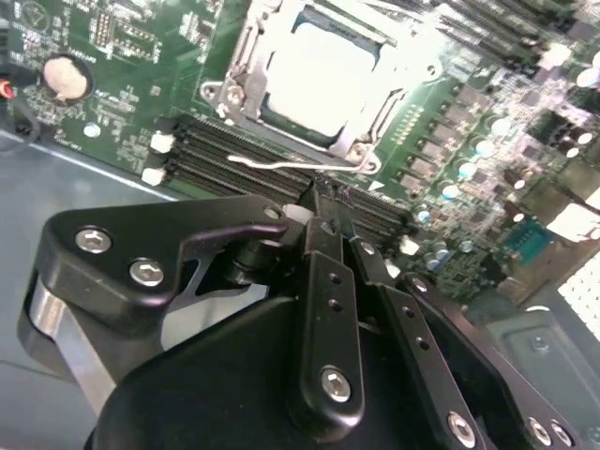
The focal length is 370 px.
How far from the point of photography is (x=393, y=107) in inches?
7.19

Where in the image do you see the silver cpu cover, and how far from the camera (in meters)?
(251, 42), 0.169 meters

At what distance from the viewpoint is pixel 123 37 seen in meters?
0.174

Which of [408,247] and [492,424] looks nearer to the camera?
[492,424]

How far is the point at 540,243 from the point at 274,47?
0.185 m

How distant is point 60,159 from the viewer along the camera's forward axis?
0.651 feet

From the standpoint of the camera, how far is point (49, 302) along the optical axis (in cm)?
6.9

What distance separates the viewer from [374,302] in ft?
0.324

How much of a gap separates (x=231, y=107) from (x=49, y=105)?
3.81 inches

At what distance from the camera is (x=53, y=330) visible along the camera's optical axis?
72 mm

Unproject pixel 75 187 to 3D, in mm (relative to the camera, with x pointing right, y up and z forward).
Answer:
(-113, 18, 188)

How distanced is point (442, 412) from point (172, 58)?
0.182 m

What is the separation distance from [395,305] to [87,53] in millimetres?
184

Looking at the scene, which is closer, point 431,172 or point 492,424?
point 492,424

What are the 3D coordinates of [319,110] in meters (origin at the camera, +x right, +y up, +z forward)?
(0.010, 0.055, 0.182)

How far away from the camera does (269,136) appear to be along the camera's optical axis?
19.7 centimetres

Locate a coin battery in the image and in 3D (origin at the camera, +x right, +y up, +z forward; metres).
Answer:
(65, 77), at (-0.114, 0.071, 0.179)

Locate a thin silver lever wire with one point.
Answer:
(272, 167)

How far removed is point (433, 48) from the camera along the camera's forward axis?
0.564ft

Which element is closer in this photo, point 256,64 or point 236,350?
point 236,350
